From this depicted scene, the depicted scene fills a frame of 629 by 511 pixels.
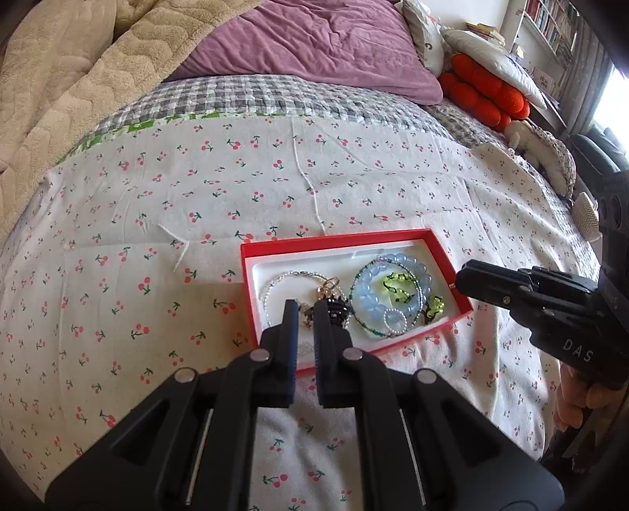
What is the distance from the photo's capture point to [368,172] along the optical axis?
1.037ft

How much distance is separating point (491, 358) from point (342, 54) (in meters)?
0.665

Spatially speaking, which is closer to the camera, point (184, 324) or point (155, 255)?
point (184, 324)

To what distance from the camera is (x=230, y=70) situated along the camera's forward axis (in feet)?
1.314

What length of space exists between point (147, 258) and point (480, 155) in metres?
0.644

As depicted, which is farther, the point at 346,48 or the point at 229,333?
the point at 346,48

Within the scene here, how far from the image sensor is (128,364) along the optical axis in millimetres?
138

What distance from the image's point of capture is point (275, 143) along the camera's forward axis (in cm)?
30.3

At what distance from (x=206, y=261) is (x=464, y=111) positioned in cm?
92.0

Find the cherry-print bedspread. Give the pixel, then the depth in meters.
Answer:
[165, 204], 0.211 meters

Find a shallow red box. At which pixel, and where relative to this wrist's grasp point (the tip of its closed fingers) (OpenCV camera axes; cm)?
[252,291], offset (-3.5, -0.5, 2.9)

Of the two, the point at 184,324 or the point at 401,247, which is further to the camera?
the point at 401,247

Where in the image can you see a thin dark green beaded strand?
(376, 332)

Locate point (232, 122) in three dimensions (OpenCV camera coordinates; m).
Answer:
(-0.096, -0.167, 0.283)

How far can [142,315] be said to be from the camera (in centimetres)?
16.2

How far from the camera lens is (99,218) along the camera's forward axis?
0.632 ft

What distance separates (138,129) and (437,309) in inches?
15.96

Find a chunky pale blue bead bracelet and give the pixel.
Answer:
[370,299]

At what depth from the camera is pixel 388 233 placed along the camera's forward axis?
0.197 m

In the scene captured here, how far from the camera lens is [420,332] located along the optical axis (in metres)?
0.149

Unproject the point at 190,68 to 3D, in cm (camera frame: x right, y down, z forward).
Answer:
(-24.4, -38.3, 36.8)
